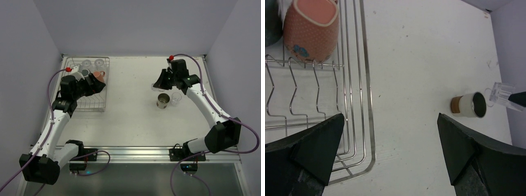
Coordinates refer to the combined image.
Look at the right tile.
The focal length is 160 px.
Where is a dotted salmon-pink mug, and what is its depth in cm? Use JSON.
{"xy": [311, 28], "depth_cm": 20.6}
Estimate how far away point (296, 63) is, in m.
0.299
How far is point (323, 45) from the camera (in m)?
0.238
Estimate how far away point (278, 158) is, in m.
0.066
